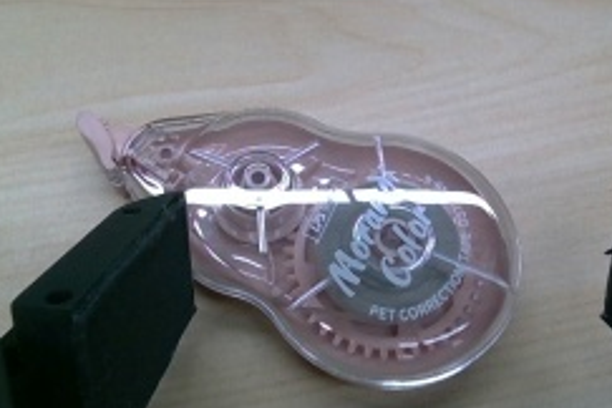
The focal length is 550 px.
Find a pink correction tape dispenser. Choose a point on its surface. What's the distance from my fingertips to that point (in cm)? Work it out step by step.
Where the fingertips would meet: at (399, 233), depth ≈ 11.4 cm
Pink correction tape dispenser: at (353, 232), depth ≈ 10.6 cm
Forward = object depth - fingertip depth = 10.6 - 11.4 = -0.8 cm
Right of the fingertips ≈ -0.9 cm
Down from the fingertips ≈ 0.0 cm
Straight-line distance = sqrt(forward^2 + right^2 + down^2) = sqrt((-0.8)^2 + (-0.9)^2 + 0.0^2) = 1.2 cm
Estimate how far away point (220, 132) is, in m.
0.12
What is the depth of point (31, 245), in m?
0.11
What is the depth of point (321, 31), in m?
0.15
